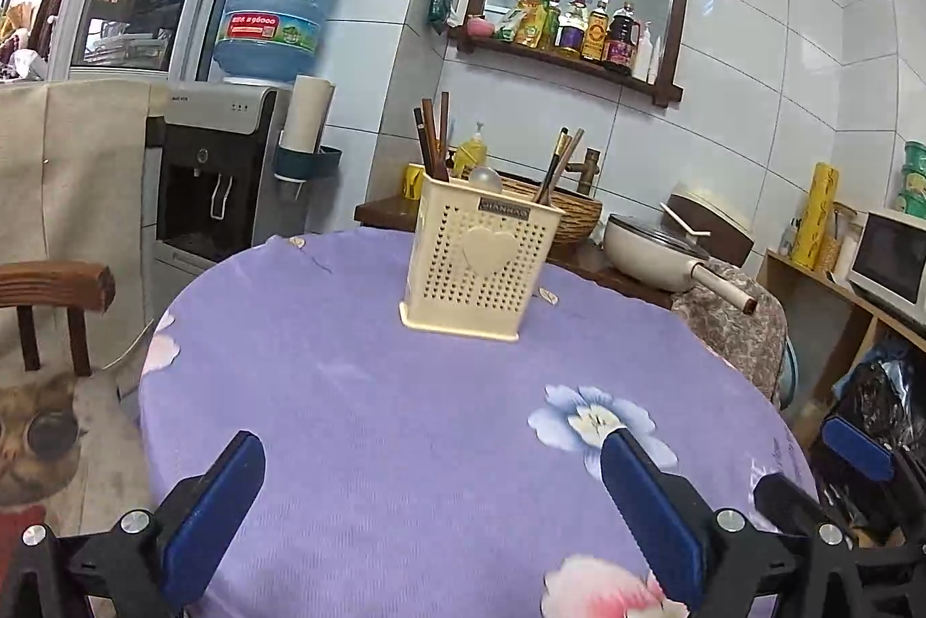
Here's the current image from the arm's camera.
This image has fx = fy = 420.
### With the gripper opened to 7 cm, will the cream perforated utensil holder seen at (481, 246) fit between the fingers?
No.

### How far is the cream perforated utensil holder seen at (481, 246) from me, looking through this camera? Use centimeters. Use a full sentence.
Along the camera's viewing axis, the cream perforated utensil holder seen at (481, 246) is 40.6 cm out.

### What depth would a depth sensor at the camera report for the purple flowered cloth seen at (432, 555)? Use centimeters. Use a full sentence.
Along the camera's viewing axis, the purple flowered cloth seen at (432, 555) is 19.4 cm out.

